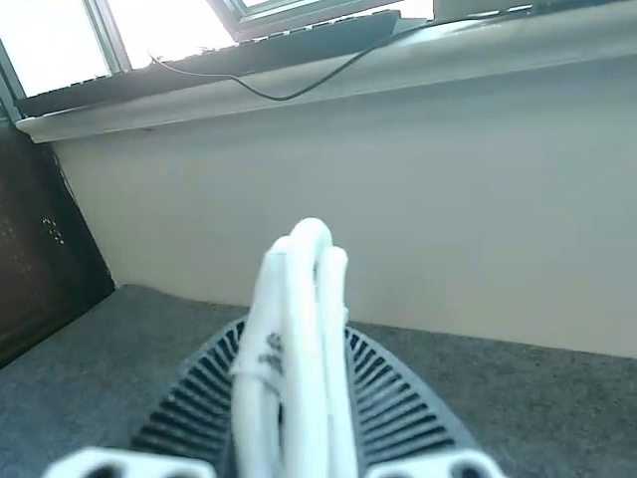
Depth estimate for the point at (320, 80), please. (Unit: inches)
14.3 in

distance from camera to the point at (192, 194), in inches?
20.8 in

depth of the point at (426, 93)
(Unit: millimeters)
351 mm

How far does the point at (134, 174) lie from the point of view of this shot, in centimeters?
56.2 cm

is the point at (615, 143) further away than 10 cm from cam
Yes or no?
Yes

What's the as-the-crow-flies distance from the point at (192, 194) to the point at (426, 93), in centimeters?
30.2 cm

